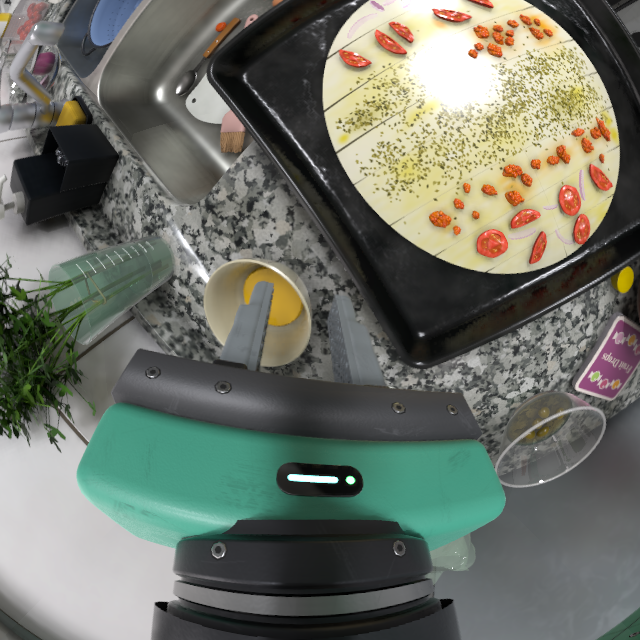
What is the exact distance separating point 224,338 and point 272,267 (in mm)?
98

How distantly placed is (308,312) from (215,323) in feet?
0.329

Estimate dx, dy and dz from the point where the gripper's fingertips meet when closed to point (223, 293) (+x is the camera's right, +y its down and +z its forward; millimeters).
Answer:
(-83, -16, 93)

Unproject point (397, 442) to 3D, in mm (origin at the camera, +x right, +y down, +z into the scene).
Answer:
(21, 33, 67)

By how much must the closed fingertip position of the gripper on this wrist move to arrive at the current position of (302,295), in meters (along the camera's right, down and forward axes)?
(-0.002, -0.009, 0.048)

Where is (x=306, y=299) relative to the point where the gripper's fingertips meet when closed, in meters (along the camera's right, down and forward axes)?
(0.000, -0.006, 0.056)

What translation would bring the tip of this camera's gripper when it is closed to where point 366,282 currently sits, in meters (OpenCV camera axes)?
(0.049, -0.021, 0.060)

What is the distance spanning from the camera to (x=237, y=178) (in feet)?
0.771

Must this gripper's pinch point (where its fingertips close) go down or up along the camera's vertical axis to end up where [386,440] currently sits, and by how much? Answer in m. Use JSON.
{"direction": "down", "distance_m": 0.043}

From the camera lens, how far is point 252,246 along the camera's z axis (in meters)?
0.266

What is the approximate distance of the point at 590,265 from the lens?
0.551 ft

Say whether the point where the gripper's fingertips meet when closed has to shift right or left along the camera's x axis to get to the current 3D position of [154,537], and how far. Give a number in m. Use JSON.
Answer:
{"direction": "left", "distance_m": 0.033}

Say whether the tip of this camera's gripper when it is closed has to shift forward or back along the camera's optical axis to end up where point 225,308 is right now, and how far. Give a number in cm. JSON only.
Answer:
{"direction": "forward", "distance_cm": 10.1}

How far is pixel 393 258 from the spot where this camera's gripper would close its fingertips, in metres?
0.114

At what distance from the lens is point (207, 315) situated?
0.246m

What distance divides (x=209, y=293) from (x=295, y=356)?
98 millimetres

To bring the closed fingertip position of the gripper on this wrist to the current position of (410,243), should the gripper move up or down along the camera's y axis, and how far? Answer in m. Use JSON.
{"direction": "up", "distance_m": 0.057}

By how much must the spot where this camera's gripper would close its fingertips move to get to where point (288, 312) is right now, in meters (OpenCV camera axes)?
(-0.020, 0.003, 0.109)

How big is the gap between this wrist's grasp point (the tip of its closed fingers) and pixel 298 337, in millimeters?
99

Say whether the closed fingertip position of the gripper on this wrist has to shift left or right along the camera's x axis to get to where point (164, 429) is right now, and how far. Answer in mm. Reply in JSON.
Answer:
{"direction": "left", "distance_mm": 24}
